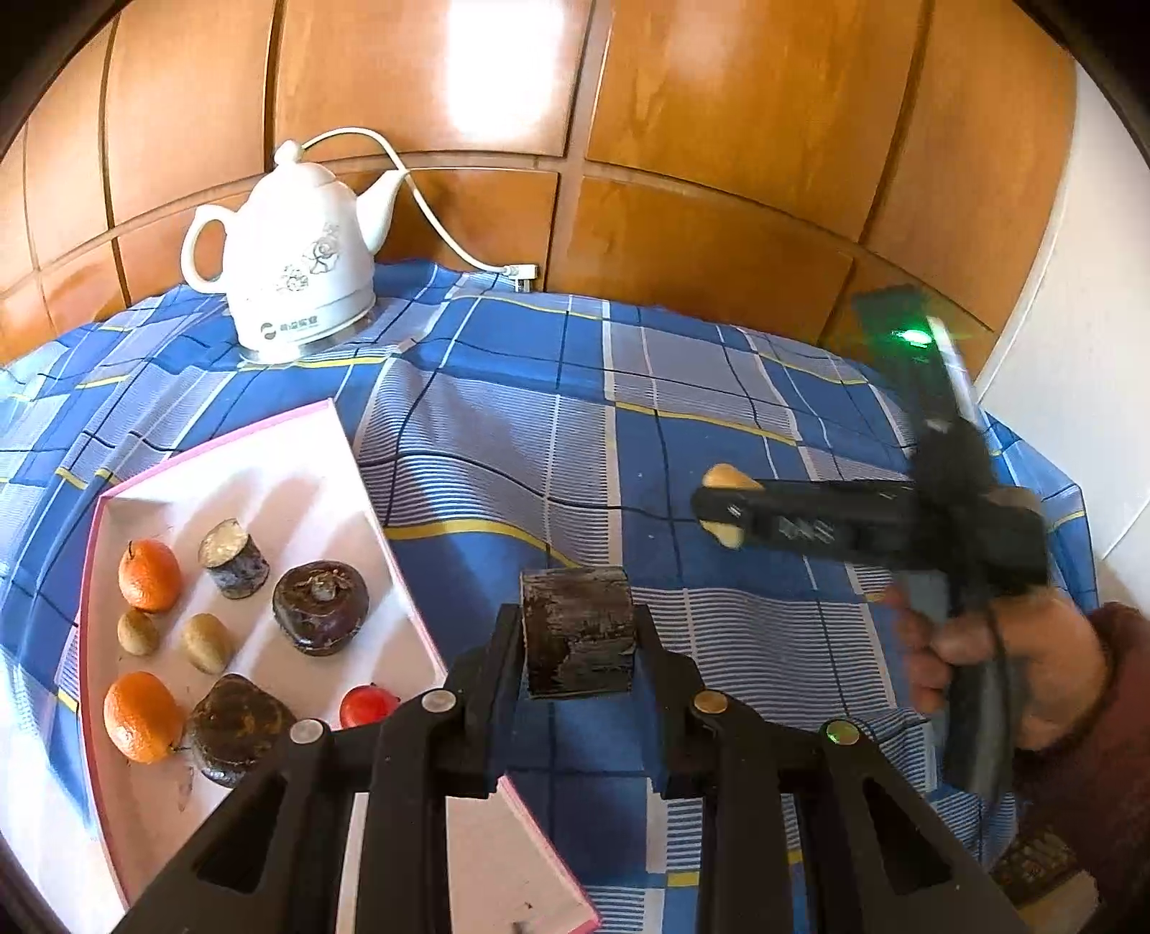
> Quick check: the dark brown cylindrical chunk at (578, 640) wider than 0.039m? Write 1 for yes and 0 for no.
0
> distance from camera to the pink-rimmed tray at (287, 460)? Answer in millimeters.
240mm
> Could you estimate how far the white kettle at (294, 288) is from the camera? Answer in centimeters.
28.2cm
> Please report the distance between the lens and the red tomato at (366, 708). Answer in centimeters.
13.9cm
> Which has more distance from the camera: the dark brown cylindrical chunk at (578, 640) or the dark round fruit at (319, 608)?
the dark round fruit
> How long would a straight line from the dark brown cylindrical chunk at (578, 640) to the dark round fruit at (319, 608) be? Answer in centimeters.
12.3cm
